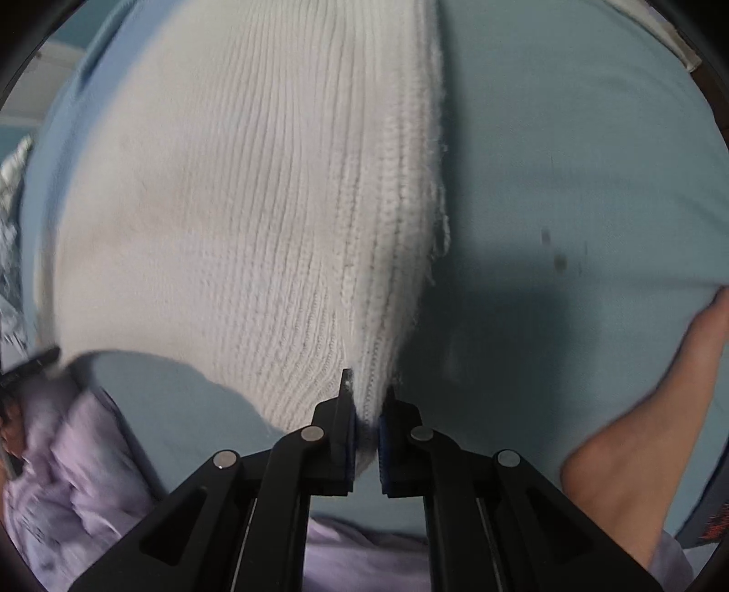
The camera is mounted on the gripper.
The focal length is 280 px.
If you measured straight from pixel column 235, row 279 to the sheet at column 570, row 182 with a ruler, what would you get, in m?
0.175 m
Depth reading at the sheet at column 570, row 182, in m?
0.096 m
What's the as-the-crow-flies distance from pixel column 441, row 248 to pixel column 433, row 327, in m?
0.035 m
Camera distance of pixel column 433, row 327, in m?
0.123 m
